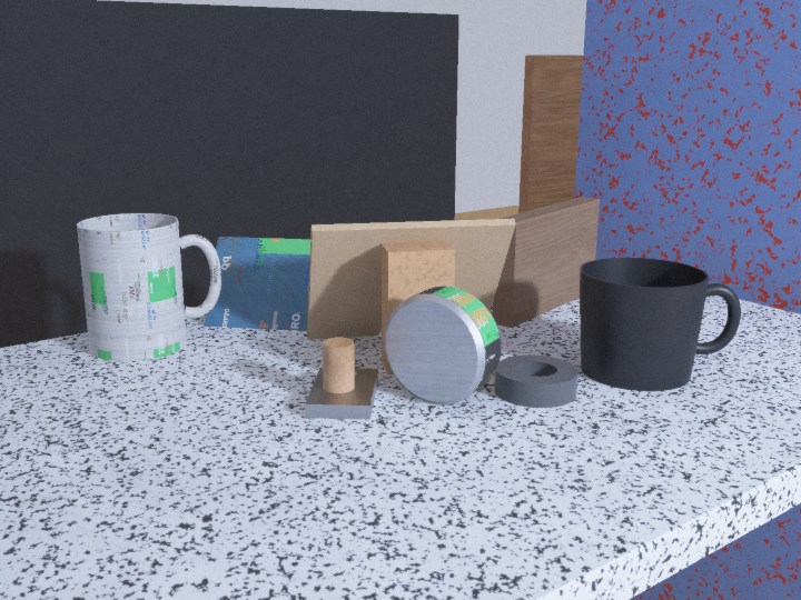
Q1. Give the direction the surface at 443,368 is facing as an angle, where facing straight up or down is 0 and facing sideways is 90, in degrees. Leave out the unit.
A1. 90

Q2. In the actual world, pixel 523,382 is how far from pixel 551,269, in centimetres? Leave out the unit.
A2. 25.5

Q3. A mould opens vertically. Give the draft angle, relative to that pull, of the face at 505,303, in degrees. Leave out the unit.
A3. 0

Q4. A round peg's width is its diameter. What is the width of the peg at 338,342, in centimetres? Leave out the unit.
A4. 2.3

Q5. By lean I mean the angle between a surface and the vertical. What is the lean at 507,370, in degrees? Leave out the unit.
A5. 89

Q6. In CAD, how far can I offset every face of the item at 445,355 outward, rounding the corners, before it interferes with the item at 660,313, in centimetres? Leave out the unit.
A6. 9.0

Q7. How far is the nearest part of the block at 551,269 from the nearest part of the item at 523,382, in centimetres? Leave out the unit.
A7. 13.0

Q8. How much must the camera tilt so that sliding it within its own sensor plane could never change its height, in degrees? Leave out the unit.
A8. 74

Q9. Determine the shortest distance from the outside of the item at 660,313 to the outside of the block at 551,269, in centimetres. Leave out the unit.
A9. 9.5

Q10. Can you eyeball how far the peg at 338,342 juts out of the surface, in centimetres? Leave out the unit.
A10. 3.6

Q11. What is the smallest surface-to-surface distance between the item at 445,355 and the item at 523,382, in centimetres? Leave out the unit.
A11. 0.9

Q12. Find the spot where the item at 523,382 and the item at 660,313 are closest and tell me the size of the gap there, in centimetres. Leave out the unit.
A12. 2.3

